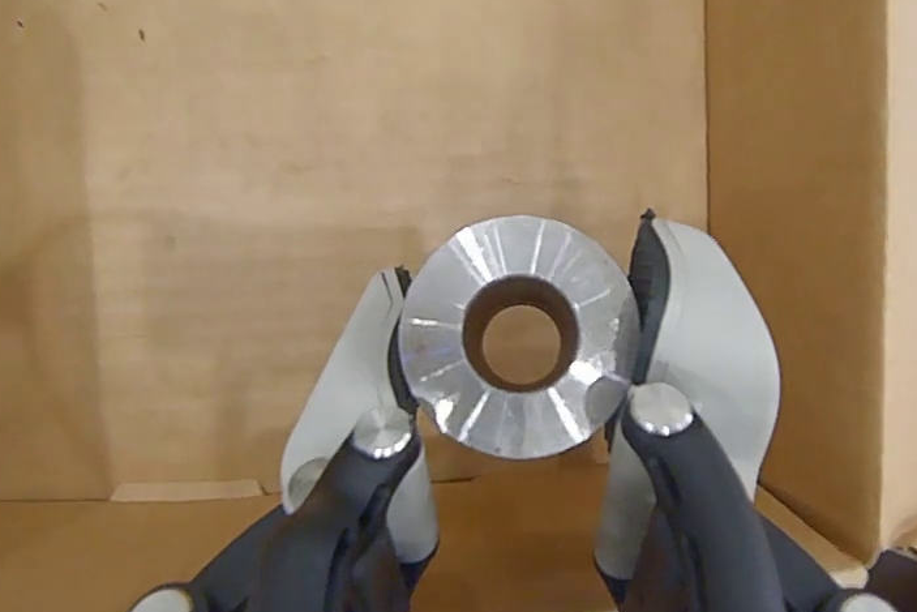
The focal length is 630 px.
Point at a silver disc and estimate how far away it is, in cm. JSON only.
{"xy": [509, 261], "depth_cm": 11.0}
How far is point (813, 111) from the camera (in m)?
0.141
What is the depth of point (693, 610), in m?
0.068
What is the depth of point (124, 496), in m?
0.161
